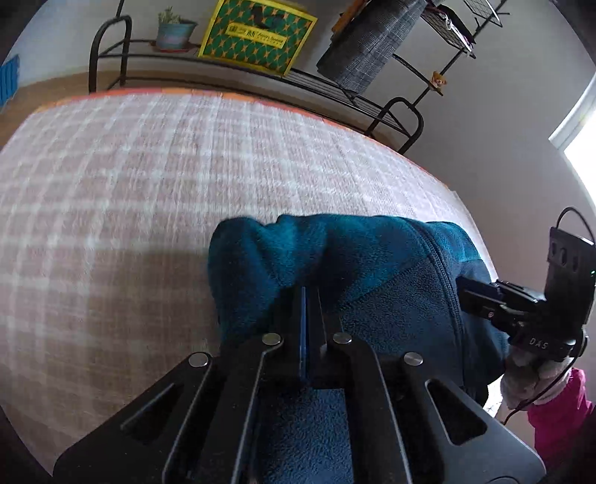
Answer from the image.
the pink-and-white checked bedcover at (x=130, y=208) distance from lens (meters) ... 0.161
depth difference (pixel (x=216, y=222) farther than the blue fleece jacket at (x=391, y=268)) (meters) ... 0.045
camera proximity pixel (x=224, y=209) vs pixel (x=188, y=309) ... pixel (x=188, y=309)
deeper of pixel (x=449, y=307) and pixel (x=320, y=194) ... pixel (x=320, y=194)
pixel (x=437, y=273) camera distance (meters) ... 0.154
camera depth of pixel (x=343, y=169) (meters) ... 0.335
